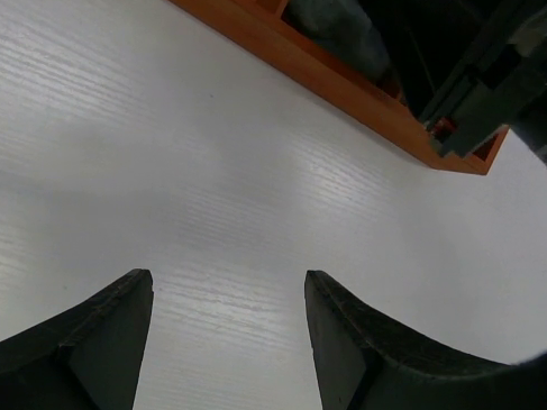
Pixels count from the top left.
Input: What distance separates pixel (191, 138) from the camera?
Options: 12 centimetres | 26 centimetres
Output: 26 centimetres
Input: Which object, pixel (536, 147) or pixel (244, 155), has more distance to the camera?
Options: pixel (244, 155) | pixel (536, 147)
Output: pixel (244, 155)
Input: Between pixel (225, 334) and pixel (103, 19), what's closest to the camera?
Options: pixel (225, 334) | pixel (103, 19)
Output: pixel (103, 19)
